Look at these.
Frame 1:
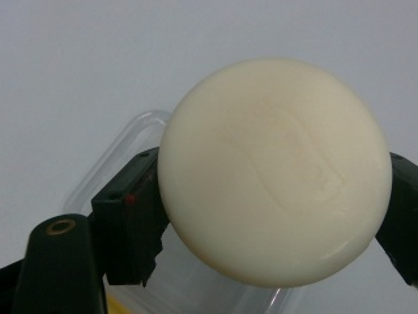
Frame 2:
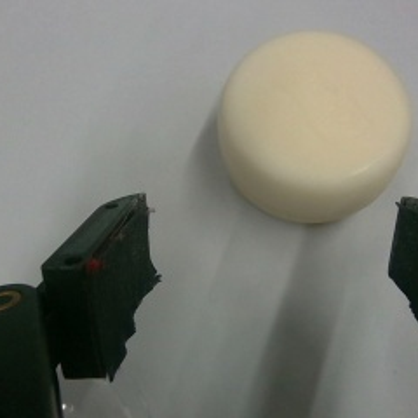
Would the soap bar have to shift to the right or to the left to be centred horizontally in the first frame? left
